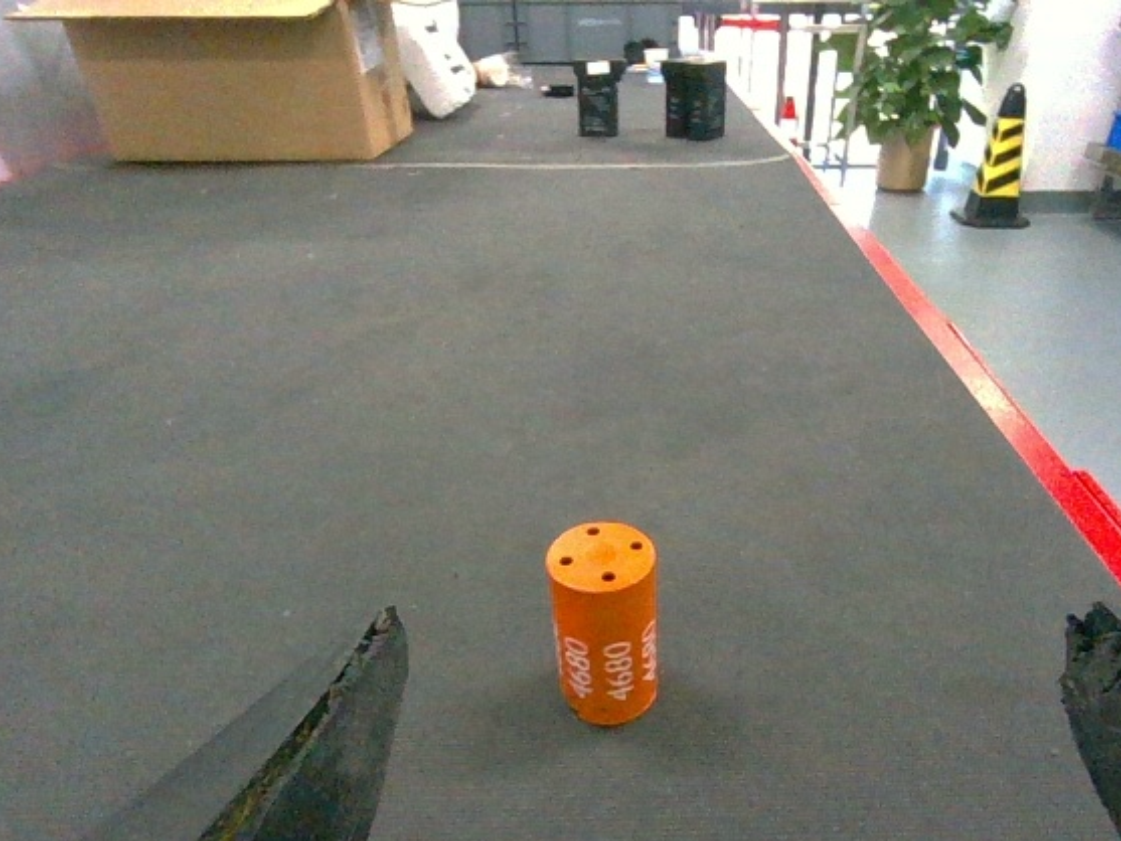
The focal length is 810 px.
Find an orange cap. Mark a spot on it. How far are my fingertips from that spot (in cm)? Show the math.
Where the fingertips would meet: at (716, 682), depth ≈ 10.1 cm
Orange cap: at (600, 622), depth ≈ 31.3 cm
Forward = object depth - fingertip depth = 31.3 - 10.1 = 21.2 cm
Right of the fingertips ≈ -2.6 cm
Down from the fingertips ≈ 2.5 cm
Distance = √(forward² + right² + down²) = √(21.2² + (-2.6)² + 2.5²) = 21.5 cm
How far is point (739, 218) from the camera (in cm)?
104.9
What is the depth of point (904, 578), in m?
0.431
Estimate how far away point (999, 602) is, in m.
0.414
